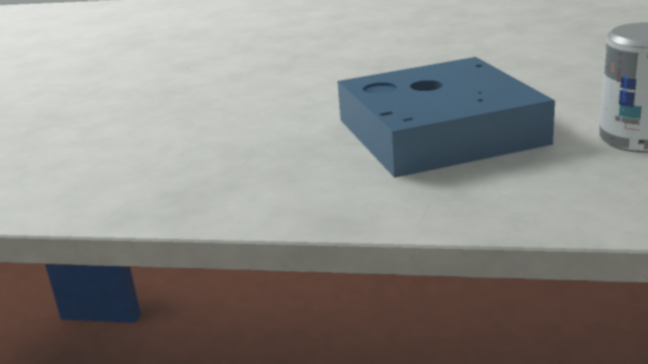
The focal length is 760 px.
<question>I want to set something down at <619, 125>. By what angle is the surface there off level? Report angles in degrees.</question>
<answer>90</answer>
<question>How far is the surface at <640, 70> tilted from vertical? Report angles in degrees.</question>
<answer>0</answer>
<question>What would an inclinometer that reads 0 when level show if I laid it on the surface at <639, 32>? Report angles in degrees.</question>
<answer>0</answer>
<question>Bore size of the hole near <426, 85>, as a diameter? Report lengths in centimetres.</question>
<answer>3.5</answer>
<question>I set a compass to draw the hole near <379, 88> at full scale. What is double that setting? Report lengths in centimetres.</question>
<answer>3.7</answer>
